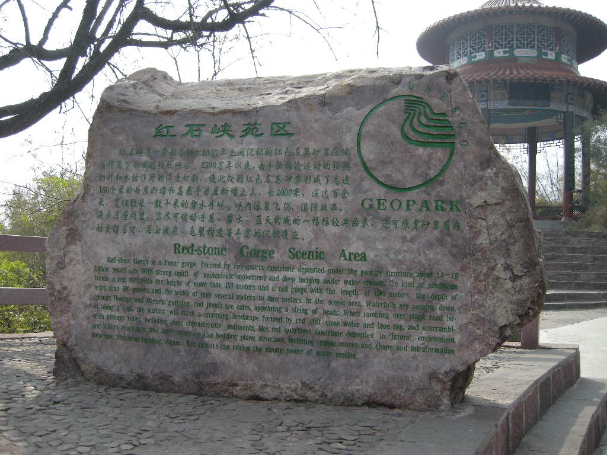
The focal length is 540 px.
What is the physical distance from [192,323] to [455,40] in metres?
13.0

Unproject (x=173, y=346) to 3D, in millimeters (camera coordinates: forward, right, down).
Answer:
(3080, -738, 675)

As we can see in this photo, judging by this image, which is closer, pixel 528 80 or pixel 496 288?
pixel 496 288

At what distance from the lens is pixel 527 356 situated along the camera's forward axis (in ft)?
13.2

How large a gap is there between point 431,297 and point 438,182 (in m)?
0.59

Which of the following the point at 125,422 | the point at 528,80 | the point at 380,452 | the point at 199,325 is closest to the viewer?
the point at 380,452

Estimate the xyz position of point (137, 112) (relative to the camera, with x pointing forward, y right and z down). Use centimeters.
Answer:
(335, -103, -71)

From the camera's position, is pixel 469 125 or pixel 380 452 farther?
pixel 469 125

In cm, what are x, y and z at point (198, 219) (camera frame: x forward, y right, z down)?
(314, -60, -5)

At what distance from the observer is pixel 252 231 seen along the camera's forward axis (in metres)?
3.04

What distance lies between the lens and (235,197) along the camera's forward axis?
3.10m

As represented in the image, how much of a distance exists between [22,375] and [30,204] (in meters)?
7.09

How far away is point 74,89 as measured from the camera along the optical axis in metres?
5.27

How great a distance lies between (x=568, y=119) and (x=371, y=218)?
12188mm

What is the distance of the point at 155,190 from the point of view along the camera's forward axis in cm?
323

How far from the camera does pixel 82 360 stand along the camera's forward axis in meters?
3.20

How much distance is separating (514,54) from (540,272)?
11.9m

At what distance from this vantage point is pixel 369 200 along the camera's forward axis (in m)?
2.90

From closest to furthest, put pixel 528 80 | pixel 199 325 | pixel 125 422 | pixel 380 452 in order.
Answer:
pixel 380 452 < pixel 125 422 < pixel 199 325 < pixel 528 80

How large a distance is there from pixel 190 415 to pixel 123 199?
136 cm

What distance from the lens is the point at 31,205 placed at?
31.2 ft

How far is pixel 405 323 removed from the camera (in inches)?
109

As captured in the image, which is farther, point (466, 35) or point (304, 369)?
point (466, 35)
